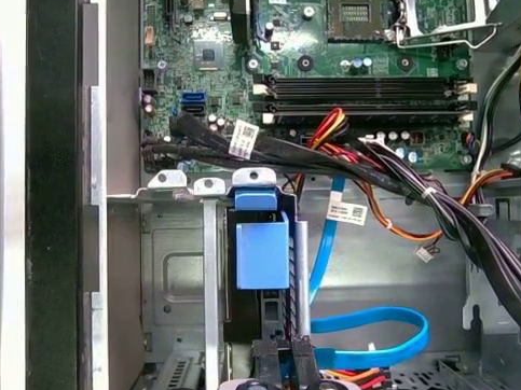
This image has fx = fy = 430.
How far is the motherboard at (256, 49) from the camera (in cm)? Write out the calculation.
Actual size ≈ 24.2 cm
Endpoints: (141, 49), (467, 49)
Apparent size = 467 − 141 = 326 px
Depth = focal length × actual size ÷ apparent size = 430 × 24.2 ÷ 326 = 31.9 cm
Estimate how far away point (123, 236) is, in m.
0.269
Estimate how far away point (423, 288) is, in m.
0.329
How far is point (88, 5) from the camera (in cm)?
15.9
